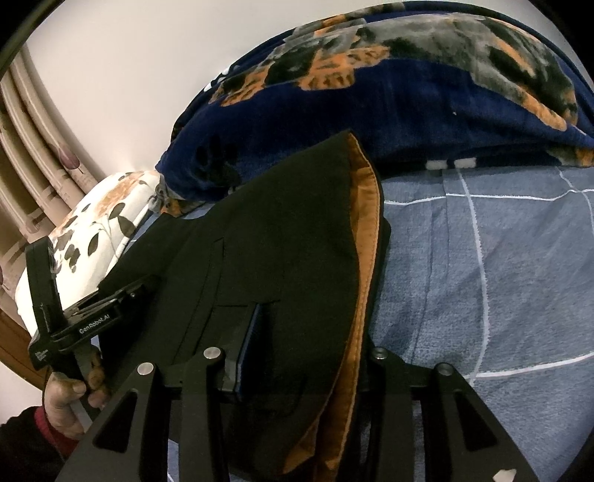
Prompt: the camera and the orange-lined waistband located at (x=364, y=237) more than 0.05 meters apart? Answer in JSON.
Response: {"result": true}

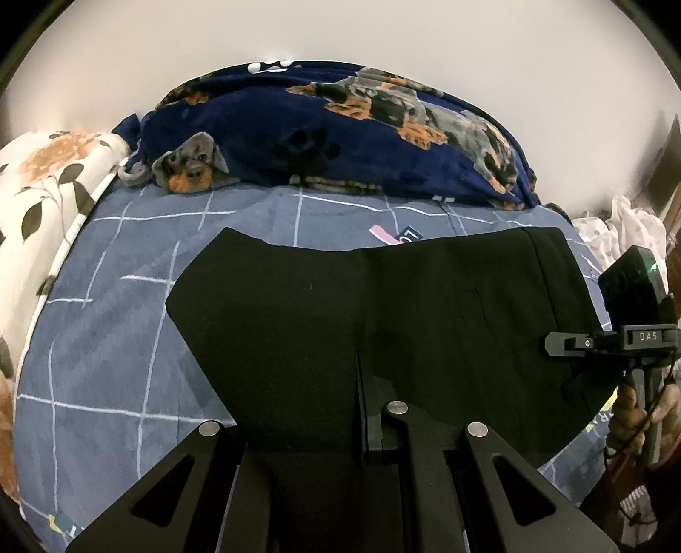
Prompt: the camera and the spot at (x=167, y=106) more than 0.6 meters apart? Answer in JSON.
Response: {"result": false}

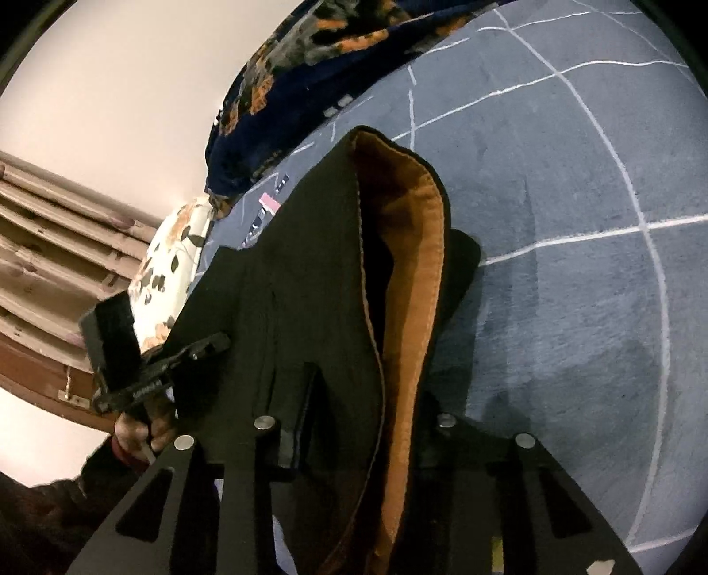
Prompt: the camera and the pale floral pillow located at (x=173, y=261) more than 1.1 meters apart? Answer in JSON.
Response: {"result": false}

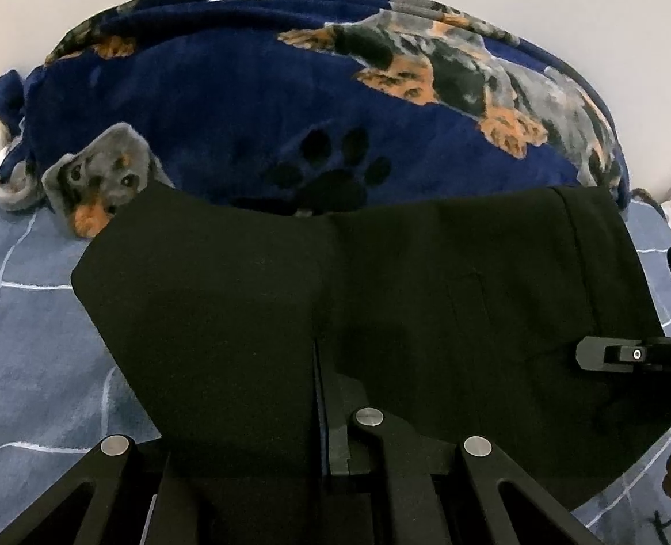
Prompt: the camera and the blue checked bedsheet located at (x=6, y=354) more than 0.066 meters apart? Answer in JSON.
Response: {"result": true}

